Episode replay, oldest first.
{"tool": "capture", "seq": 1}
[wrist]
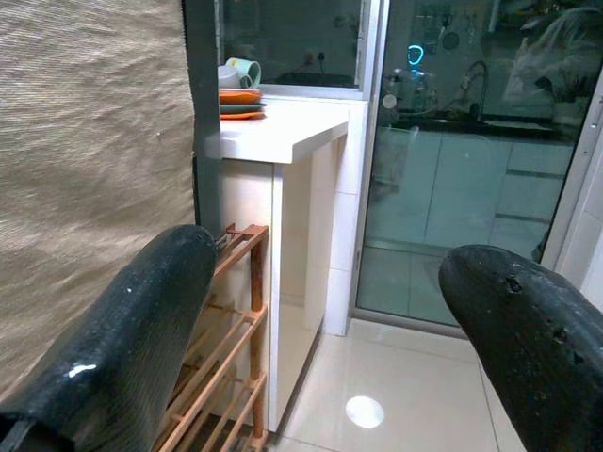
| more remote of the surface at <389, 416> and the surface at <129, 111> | the surface at <389, 416> |
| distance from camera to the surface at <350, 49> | 1.077 m |
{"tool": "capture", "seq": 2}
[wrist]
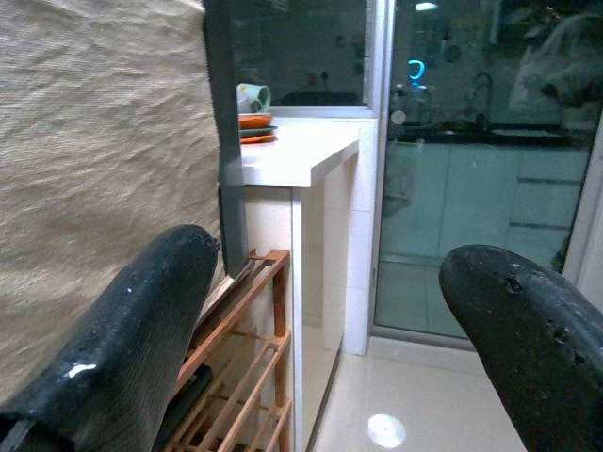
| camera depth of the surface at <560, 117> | 1.034 m |
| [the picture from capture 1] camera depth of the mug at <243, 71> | 0.927 m |
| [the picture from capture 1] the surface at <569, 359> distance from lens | 0.061 m |
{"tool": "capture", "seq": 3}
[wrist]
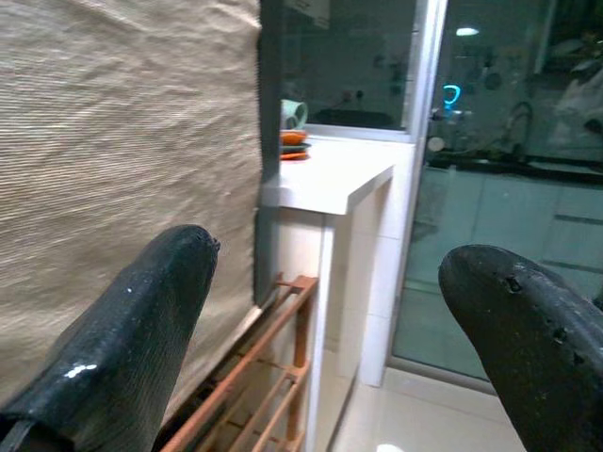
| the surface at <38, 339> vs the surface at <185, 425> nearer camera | the surface at <38, 339> |
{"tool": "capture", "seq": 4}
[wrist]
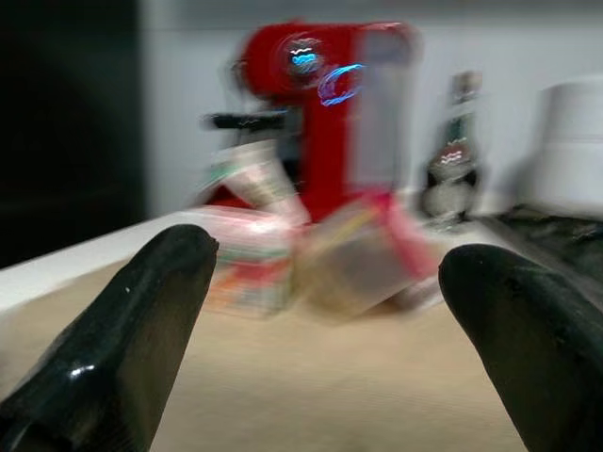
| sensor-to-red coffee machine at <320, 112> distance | 0.500 m |
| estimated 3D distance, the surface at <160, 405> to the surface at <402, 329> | 0.207 m |
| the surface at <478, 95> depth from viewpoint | 0.656 m |
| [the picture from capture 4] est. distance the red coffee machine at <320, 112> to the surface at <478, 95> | 0.329 m |
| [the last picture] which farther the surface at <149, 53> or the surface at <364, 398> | the surface at <149, 53> |
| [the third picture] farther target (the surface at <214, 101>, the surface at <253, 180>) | the surface at <253, 180> |
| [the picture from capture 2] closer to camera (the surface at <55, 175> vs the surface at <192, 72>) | the surface at <55, 175> |
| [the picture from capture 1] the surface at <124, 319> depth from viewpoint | 0.061 m |
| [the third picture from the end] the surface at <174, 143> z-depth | 0.366 m |
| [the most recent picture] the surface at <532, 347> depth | 0.068 m |
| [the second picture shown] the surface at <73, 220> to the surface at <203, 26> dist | 0.258 m |
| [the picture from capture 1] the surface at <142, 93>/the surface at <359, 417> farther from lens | the surface at <359, 417> |
